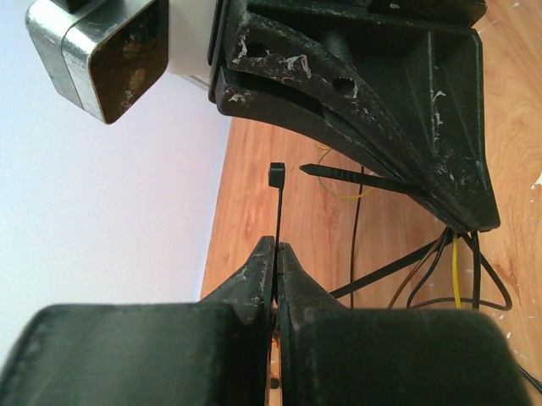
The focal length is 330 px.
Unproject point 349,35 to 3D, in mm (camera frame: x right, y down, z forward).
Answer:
(27, -62, 119)

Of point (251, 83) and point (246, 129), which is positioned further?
point (246, 129)

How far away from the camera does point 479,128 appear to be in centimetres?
13.1

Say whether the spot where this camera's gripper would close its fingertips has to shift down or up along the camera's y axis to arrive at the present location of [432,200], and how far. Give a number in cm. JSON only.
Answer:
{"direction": "up", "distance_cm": 2.1}

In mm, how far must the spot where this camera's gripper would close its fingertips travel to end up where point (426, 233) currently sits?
170

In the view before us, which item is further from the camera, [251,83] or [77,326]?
[251,83]

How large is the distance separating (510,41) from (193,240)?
1.865 ft

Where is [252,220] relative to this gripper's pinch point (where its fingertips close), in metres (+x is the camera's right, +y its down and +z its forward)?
(-0.037, 0.004, 0.383)

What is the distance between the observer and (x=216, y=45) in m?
0.128

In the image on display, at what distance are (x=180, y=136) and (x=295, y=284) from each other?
0.695 meters

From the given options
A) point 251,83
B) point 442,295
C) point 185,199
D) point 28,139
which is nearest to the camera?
point 251,83

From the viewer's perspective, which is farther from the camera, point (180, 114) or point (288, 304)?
point (180, 114)

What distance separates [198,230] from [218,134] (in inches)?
10.01

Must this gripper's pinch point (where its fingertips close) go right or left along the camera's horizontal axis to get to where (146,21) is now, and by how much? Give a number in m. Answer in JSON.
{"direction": "left", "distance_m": 0.044}

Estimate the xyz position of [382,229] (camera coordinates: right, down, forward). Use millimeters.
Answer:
(99, 22, 307)

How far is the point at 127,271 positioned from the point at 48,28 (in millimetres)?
534

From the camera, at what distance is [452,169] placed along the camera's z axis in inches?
5.01

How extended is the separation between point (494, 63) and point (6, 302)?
645 mm

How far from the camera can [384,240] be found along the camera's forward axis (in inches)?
11.85

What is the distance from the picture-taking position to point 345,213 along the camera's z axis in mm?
356

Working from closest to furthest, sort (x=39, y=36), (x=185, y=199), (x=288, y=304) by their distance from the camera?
(x=288, y=304) < (x=39, y=36) < (x=185, y=199)

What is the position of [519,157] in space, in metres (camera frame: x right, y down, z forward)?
(0.169, -0.034, 0.227)

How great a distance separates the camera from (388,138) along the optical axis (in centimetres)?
12.1

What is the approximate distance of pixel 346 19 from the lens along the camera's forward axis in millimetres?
113

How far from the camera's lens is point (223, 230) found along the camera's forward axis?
615 mm

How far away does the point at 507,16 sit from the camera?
0.271 metres

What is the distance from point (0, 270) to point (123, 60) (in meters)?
0.515
